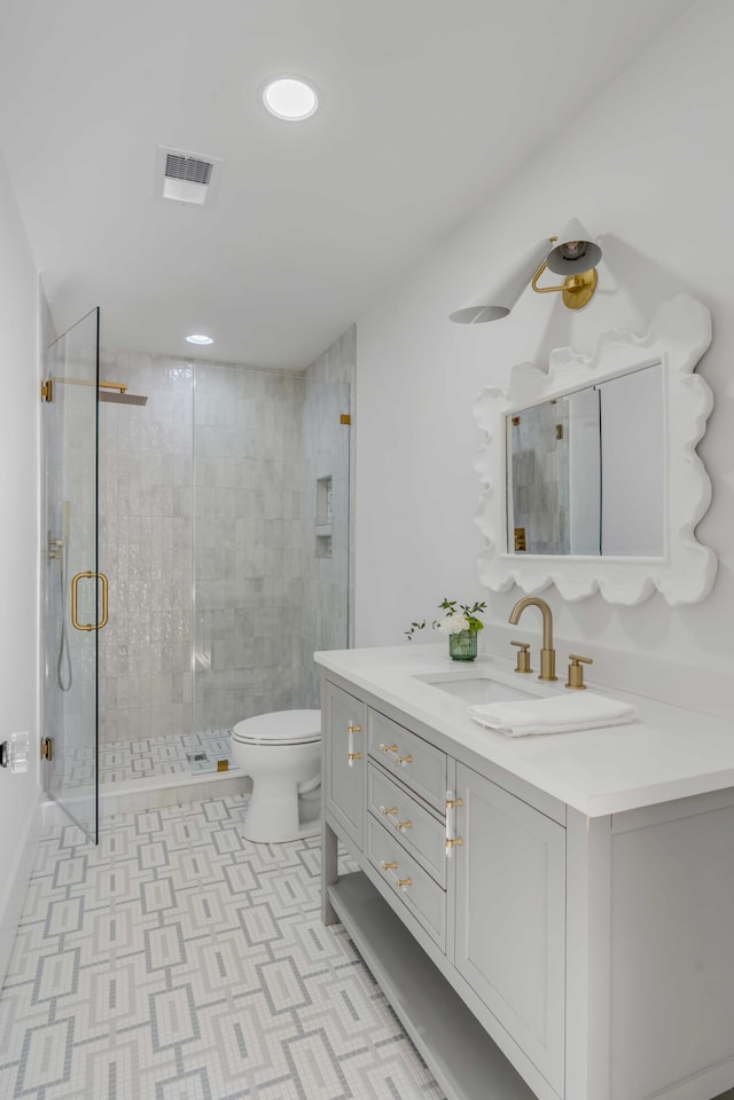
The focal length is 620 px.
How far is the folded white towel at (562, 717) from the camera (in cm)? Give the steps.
Edges: (475, 723), (632, 706)
Actual span ≈ 30.5 cm
Span in pixels = √((632 − 475)² + (723 − 706)²) = 158 px
Depth = focal length × actual span ÷ span in pixels = 620 × 30.5 ÷ 158 = 119.7 cm
